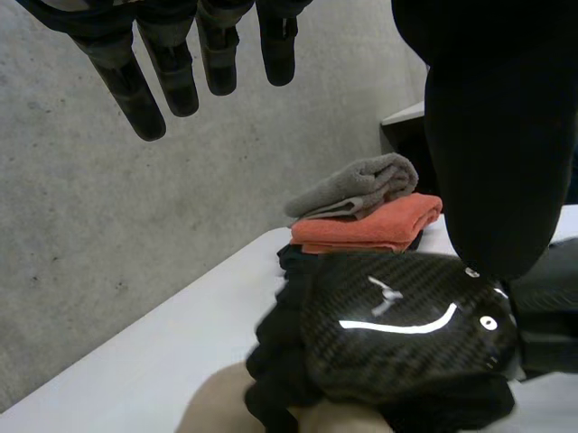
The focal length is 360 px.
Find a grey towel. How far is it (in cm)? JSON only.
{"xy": [370, 182], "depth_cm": 54.8}
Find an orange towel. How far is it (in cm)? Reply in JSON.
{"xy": [392, 227], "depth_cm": 50.1}
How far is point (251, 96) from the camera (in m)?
0.972
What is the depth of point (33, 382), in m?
0.528
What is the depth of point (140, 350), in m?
0.545
